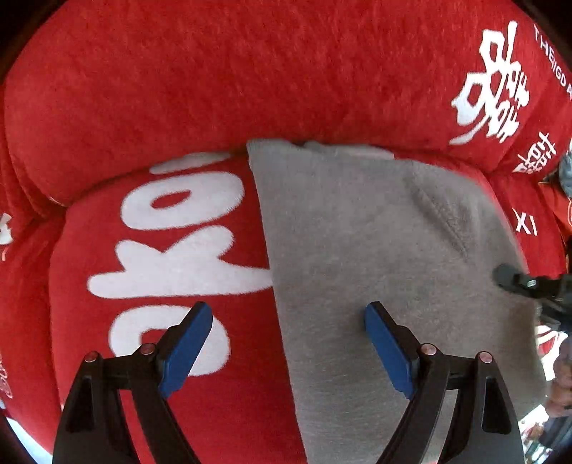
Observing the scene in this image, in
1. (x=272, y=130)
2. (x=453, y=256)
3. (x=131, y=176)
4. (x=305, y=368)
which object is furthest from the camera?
(x=131, y=176)

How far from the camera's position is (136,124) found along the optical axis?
0.412 ft

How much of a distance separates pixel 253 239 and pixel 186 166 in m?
0.120

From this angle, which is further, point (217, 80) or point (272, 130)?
point (272, 130)

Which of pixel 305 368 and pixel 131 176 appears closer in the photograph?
pixel 305 368

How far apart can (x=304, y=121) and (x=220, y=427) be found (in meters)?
0.263

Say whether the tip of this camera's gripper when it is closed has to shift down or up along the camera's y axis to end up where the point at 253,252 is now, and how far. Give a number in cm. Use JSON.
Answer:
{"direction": "up", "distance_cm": 2.7}

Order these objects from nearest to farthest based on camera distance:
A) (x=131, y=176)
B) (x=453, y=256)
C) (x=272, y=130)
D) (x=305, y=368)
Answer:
(x=305, y=368), (x=453, y=256), (x=272, y=130), (x=131, y=176)

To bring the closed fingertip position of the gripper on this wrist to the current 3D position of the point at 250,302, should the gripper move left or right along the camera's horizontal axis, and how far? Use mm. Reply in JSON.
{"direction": "left", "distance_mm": 28}

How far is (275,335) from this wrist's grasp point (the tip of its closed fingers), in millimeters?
45

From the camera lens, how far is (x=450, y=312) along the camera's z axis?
0.380 ft

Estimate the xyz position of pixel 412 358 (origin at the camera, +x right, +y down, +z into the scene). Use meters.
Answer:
(0.047, 0.043, 0.065)

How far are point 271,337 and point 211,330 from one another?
47 mm

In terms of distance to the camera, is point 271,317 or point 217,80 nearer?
point 217,80

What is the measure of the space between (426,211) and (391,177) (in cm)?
3.8

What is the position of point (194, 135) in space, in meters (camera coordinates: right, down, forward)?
(-0.079, -0.092, 0.161)

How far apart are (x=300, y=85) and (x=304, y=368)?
0.604 feet

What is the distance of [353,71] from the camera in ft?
0.384

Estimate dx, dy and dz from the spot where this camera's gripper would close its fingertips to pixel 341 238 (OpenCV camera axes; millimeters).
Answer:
(34, -38, 3)

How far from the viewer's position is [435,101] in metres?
0.135

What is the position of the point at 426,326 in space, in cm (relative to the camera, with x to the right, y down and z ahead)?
(9.0, 5.3, 11.4)

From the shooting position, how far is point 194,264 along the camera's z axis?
0.177m

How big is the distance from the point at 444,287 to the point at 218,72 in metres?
0.209

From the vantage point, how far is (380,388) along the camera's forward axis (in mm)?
99

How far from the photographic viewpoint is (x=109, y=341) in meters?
0.142

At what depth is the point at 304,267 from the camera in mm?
129

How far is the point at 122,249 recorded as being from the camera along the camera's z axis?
178 millimetres
